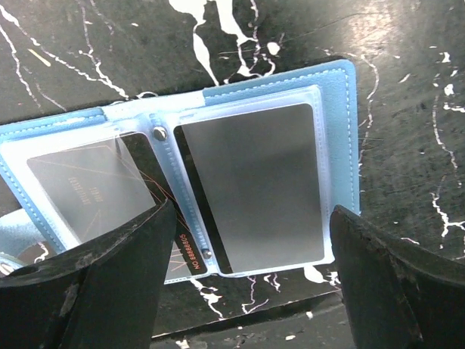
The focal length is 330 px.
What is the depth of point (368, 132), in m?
0.14
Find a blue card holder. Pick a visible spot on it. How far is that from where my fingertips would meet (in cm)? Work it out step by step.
Where the fingertips would meet: at (249, 209), depth ≈ 14.9 cm
Blue card holder: at (240, 148), depth ≈ 14.0 cm
Ahead = object depth - fingertip depth = 14.0 - 14.9 = -0.9 cm
Right of the fingertips ≈ -0.4 cm
Down from the fingertips ≈ -2.7 cm
Distance = √(ahead² + right² + down²) = √((-0.9)² + (-0.4)² + (-2.7)²) = 2.9 cm
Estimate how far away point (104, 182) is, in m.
0.15
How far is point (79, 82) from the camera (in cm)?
12.8
